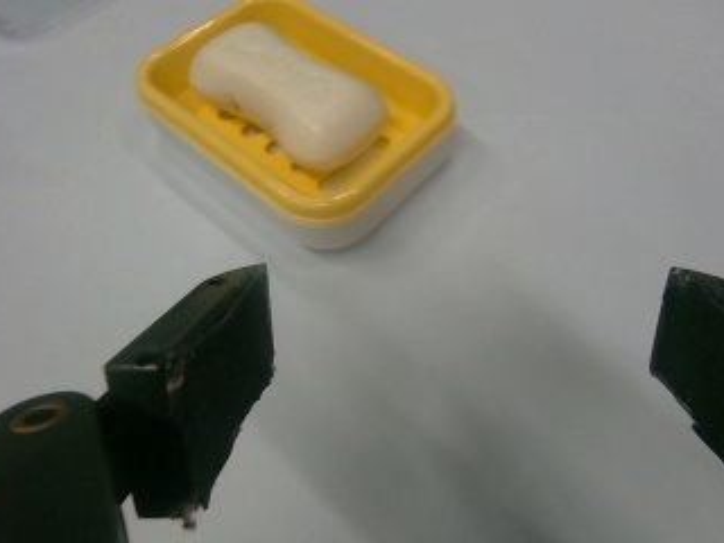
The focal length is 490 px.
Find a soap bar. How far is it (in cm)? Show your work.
Position in the image: (320, 109)
Edges: (262, 127), (311, 59)
Apparent size = sqrt((311 - 262)^2 + (127 - 59)^2) = 84 px
Real size ≈ 3.7 cm
Depth = focal length * real size / apparent size = 490 * 3.7 / 84 = 21.6 cm
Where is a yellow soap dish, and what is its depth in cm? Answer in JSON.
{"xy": [329, 204], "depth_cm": 18.5}
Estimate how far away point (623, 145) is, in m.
0.256
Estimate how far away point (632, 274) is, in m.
0.217
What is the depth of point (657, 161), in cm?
25.1
